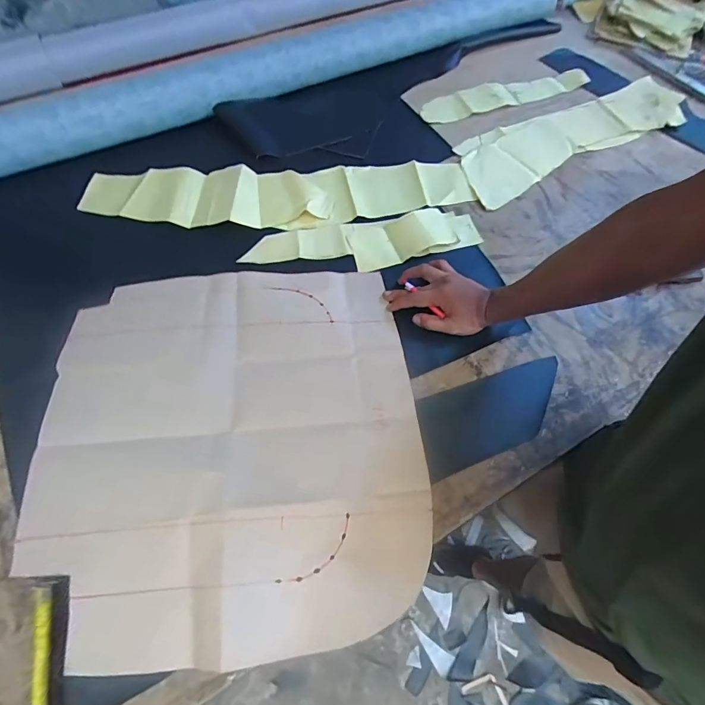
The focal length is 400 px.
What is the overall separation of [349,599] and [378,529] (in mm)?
80

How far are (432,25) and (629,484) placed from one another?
103.0cm

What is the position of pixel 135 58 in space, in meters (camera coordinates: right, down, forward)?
(-0.568, -0.769, 1.037)

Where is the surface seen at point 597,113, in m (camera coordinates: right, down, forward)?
(0.536, -0.523, 0.867)

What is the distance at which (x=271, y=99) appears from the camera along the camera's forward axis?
0.871 metres

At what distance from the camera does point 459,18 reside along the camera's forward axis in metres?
0.914

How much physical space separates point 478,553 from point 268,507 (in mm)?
1018

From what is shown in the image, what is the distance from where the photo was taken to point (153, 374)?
55.7 cm

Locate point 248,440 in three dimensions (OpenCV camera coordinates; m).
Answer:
(-0.136, 0.115, 0.521)

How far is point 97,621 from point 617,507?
1.759 ft

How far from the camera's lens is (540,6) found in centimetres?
100.4

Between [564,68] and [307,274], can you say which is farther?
[564,68]

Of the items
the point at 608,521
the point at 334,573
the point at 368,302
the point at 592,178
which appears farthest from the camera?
the point at 592,178

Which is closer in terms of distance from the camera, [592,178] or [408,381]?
[408,381]

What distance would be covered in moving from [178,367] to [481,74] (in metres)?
0.985

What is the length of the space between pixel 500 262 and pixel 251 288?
16.44 inches

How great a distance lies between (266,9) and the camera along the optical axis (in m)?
1.025

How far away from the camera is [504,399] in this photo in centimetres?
58.1

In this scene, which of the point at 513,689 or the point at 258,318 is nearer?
the point at 258,318

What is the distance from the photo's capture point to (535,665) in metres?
1.127

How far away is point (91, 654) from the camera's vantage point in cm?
41.8

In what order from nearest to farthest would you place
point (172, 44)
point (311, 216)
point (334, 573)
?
point (334, 573) → point (311, 216) → point (172, 44)

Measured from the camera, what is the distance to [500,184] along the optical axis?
76.5 cm
